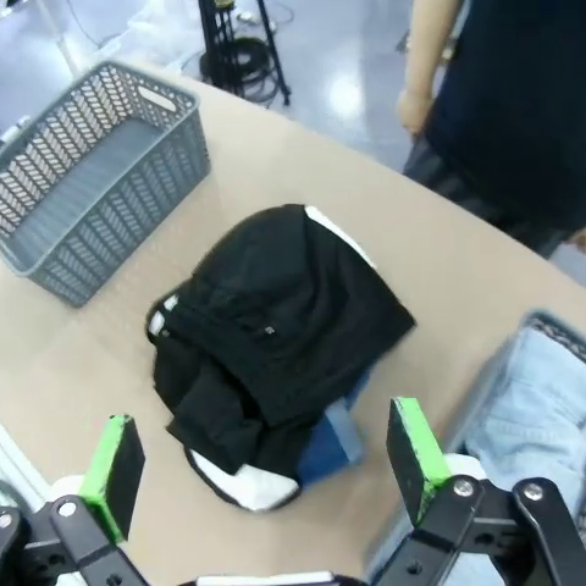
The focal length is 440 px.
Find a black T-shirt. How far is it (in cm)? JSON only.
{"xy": [557, 92], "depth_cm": 43.4}
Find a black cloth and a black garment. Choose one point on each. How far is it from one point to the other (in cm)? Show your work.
Black cloth: at (282, 316), depth ≈ 39.6 cm
Black garment: at (426, 167), depth ≈ 74.4 cm
Offset in the image plane ≈ 36.4 cm
Depth offset = 74.4 − 39.6 = 34.8 cm
Total distance = √(offset in the image plane² + depth offset²) = √(36.4² + 34.8²) = 50.4 cm
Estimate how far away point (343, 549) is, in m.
0.411
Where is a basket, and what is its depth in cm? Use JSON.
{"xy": [90, 177], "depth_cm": 61.9}
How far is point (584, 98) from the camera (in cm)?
41.3
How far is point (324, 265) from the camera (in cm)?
41.2
